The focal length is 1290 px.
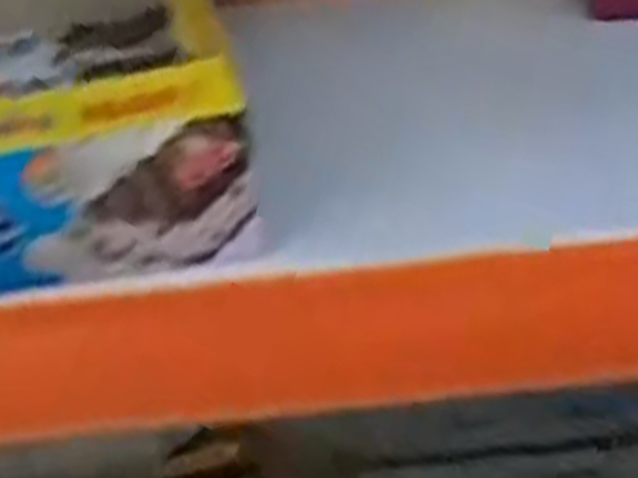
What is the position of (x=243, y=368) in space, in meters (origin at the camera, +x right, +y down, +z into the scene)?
(-0.021, 0.036, 0.362)

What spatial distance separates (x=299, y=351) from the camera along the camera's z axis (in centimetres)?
35.8

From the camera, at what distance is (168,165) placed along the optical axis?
355mm

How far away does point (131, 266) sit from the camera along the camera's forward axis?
37.2cm

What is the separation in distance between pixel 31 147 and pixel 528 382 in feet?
0.524

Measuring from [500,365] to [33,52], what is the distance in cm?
21.3

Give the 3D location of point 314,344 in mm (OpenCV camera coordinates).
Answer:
(-1, 29, 357)

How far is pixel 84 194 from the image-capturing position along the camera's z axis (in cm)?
35.6

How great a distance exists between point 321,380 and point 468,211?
1.069ft

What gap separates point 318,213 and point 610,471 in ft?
0.807

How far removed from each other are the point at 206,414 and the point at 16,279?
0.222ft

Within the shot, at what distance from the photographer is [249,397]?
369 millimetres

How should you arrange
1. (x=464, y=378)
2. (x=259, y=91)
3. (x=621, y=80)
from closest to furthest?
(x=464, y=378)
(x=621, y=80)
(x=259, y=91)

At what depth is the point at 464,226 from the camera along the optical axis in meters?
0.691

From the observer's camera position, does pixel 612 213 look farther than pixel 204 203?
Yes

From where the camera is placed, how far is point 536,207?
67.0cm

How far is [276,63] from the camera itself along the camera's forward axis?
2.002 feet

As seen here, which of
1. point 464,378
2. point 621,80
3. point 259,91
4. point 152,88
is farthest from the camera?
point 259,91

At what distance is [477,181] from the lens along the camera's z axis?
0.647 metres

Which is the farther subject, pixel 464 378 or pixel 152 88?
pixel 464 378

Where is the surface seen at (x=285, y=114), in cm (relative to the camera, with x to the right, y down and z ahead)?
(-1.7, -6.2, 64.4)

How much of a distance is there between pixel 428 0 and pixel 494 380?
0.208m

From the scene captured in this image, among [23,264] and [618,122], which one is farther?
[618,122]
